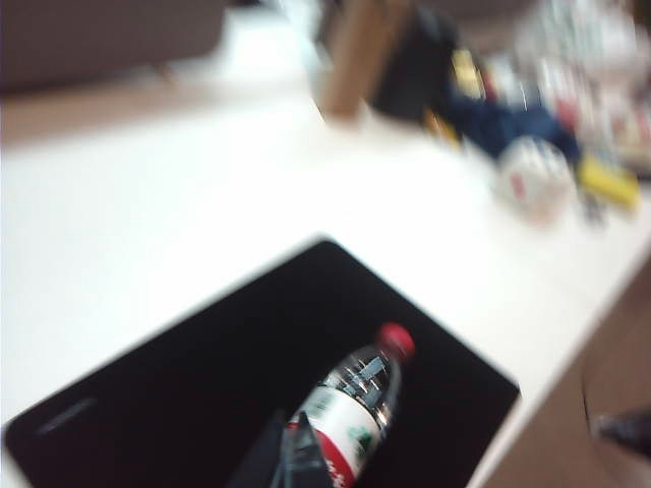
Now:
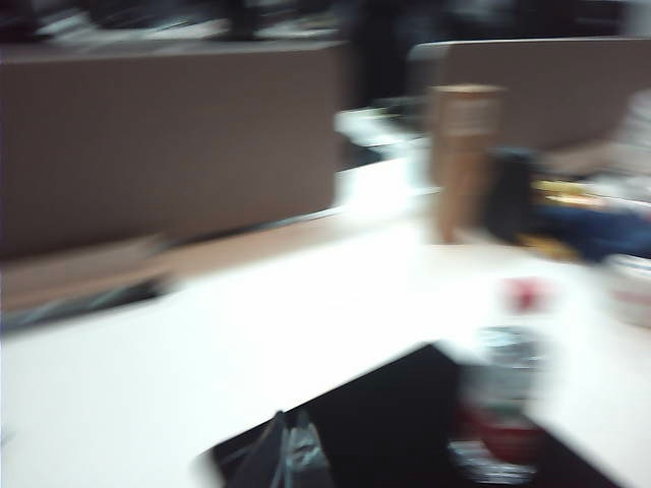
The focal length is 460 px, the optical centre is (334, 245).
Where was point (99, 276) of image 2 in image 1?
out of view
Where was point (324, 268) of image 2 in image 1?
[199, 146]
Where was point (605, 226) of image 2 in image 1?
[506, 110]
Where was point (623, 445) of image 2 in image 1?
[521, 341]
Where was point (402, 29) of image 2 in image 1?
out of view
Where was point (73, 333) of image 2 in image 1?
out of view
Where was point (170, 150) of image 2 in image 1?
out of view
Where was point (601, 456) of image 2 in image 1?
[504, 355]
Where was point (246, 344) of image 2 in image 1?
[97, 248]
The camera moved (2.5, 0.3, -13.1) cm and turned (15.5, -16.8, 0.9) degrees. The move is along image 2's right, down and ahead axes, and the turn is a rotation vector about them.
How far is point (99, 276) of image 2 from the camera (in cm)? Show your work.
In image 1: out of view, so can't triangulate
Estimated depth ≈ 72.1 cm
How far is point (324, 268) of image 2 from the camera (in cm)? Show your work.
In image 1: (199, 146)
Lens distortion: small
Without the rotation = (199, 146) rotated by (-15.5, 16.8, -0.9) degrees = (339, 275)
Parallax in x = 339 - 324 = 15 px
Pixels from centre = 339 - 334 = 5 px
Depth = (focal length × move right - pixels from centre × move ahead) / parallax = (460 × 2.5 - 5 × (-13.1)) / 15 = (1150 - (-65.5)) / 15 = 1215.5 / 15 = 81.0 cm
